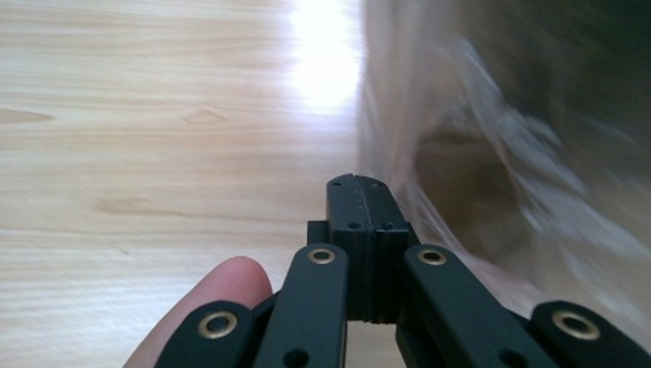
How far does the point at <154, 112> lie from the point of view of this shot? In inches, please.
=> 7.2 inches
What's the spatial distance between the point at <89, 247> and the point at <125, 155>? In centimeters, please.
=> 4.9 centimeters
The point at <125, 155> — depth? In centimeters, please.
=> 16.4 centimeters
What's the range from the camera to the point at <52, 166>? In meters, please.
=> 0.154 meters
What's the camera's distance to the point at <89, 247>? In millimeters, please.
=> 135 millimeters
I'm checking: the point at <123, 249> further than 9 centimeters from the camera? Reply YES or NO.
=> YES
